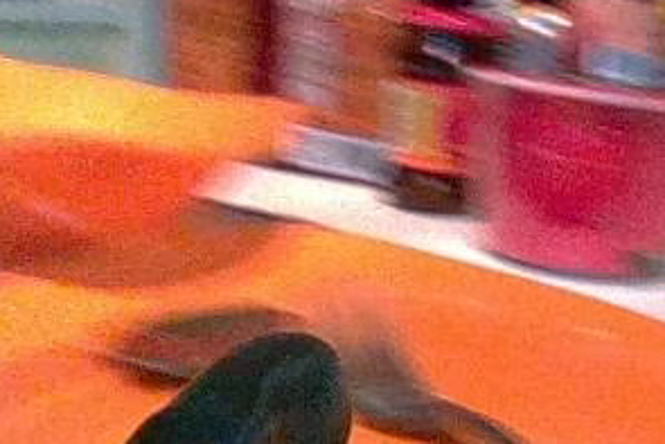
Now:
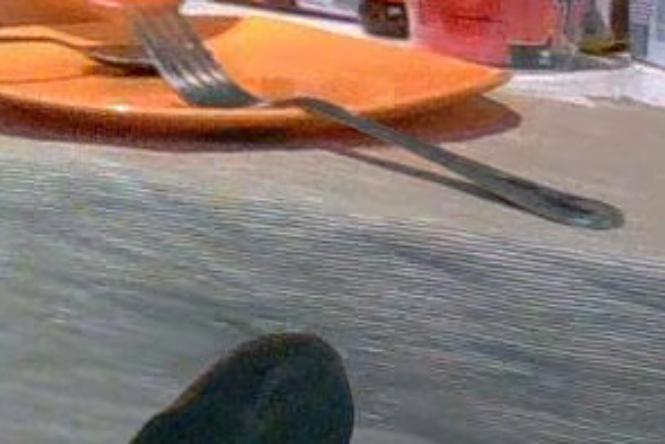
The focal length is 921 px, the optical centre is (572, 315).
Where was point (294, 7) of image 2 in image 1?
[288, 164]
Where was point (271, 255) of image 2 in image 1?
out of view
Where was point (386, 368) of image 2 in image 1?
out of view
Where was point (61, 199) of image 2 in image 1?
out of view
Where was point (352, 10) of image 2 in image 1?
[370, 173]
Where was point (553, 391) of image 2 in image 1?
out of view
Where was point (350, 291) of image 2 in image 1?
out of view
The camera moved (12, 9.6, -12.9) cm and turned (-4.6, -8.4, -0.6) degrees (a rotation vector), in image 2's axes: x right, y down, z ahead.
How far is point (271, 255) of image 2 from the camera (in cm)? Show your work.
Match in image 1: out of view, so can't triangulate
Depth by eye ≈ 26.4 cm
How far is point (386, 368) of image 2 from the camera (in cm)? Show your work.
Match in image 1: out of view, so can't triangulate
Depth by eye ≈ 27.0 cm
